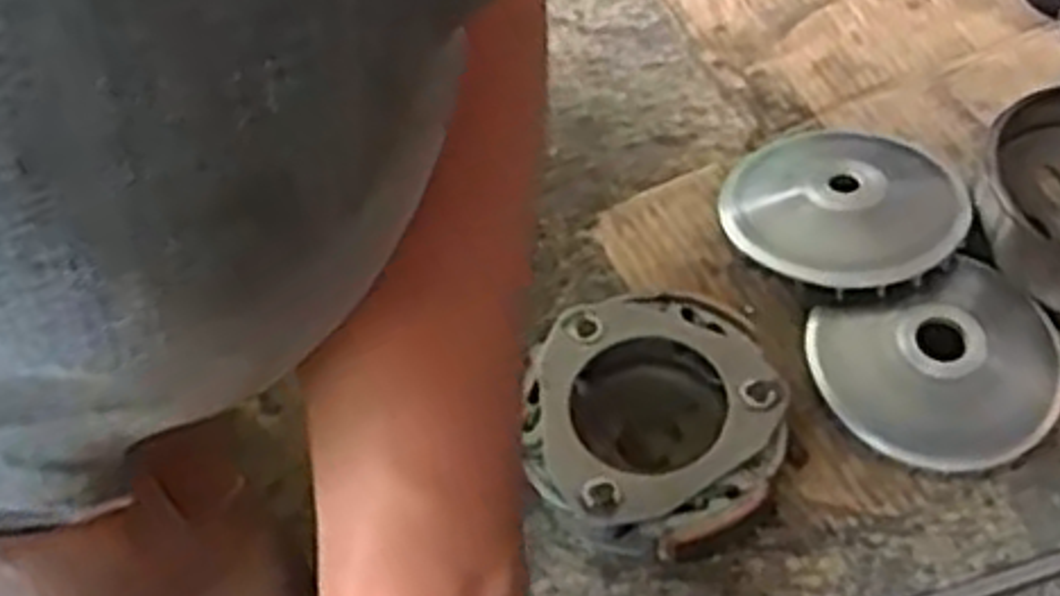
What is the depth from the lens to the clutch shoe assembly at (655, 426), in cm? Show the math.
Edges: (522, 428), (788, 428)
Physical size across the view ≈ 11.1 cm
Size in the image = 788 - 522 = 266 px
Focal length ≈ 1300 px
Depth = focal length × physical size / size in the image = 1300 × 11.1 / 266 = 54.2 cm
